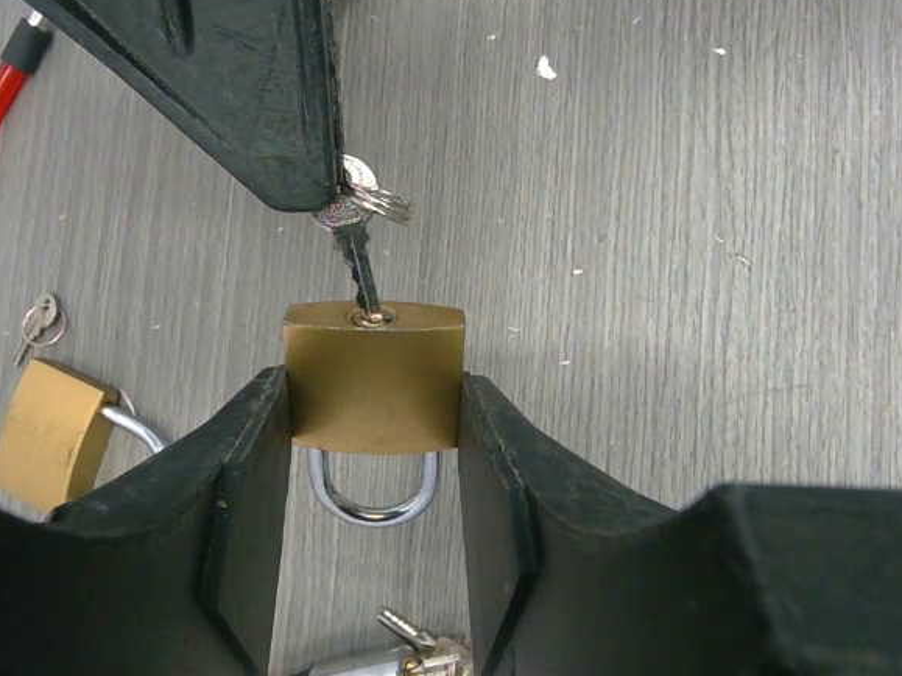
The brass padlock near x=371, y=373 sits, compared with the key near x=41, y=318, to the right in the photo.
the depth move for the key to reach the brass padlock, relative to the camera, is closer
